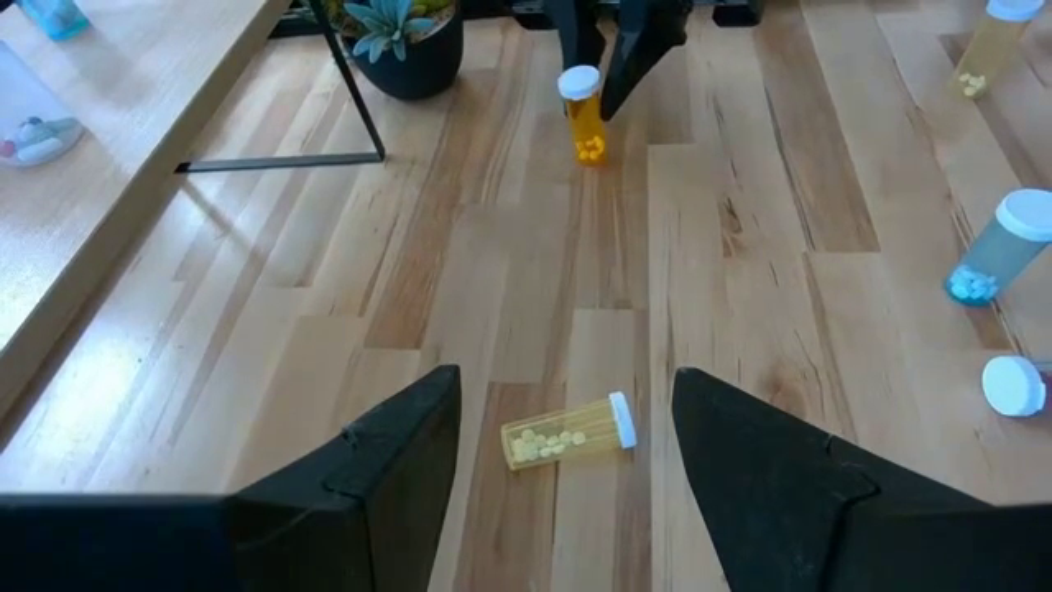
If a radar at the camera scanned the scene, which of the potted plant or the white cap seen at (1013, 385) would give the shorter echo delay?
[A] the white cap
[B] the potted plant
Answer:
[A] the white cap
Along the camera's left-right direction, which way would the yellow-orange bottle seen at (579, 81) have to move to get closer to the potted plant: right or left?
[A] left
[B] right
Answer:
[A] left
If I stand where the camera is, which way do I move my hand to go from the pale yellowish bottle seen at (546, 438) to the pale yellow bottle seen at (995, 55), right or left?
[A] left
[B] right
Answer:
[B] right
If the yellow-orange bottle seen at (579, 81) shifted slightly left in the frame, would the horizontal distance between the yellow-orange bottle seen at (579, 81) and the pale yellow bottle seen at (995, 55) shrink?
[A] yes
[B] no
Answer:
[B] no
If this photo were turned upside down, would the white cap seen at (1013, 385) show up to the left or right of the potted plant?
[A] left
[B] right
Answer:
[A] left
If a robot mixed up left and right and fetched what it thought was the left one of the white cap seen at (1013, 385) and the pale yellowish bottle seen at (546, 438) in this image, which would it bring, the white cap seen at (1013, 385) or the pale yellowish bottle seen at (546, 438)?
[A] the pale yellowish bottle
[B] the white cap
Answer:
[B] the white cap
